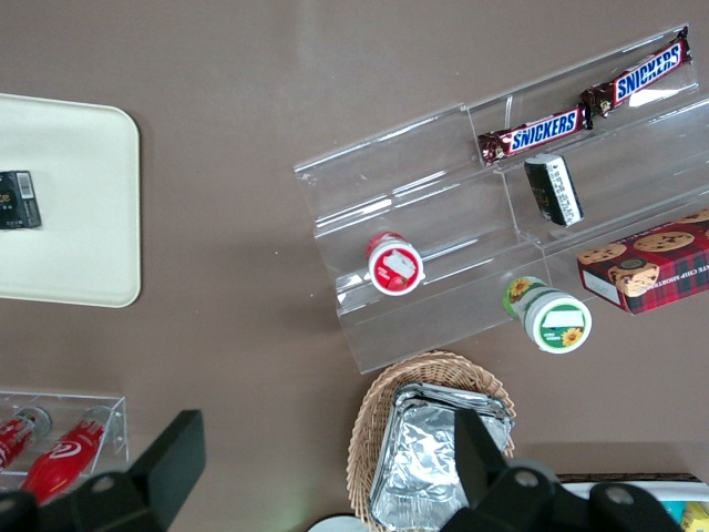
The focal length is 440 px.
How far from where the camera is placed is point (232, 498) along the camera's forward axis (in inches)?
26.78

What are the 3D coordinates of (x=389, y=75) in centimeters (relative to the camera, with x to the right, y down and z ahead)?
(3.4, -22.8, 53.8)

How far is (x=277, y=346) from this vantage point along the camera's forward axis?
2.042 ft

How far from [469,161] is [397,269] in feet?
0.740

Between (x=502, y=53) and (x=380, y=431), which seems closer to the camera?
(x=502, y=53)

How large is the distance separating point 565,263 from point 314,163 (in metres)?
0.321

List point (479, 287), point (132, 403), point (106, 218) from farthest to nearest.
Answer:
1. point (132, 403)
2. point (106, 218)
3. point (479, 287)

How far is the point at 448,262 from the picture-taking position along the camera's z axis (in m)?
0.591

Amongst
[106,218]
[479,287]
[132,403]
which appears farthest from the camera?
[132,403]

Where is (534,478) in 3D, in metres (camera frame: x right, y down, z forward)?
(0.040, 0.049, 0.101)

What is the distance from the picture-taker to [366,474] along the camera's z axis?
625 mm

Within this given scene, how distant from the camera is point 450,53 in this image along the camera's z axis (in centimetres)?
53.4

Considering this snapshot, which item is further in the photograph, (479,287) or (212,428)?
(212,428)

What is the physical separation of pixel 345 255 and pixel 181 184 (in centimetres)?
23.0

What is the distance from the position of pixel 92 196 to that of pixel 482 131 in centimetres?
50.6

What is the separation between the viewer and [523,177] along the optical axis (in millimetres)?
571

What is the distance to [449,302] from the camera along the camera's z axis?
1.656 ft

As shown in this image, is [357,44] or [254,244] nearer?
[357,44]

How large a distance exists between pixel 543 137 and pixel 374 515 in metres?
0.522

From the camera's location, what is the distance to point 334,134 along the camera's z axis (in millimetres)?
553

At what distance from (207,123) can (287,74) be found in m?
0.116

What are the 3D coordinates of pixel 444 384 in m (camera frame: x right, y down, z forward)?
(0.119, 0.173, 0.628)

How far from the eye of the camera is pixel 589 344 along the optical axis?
63.3cm
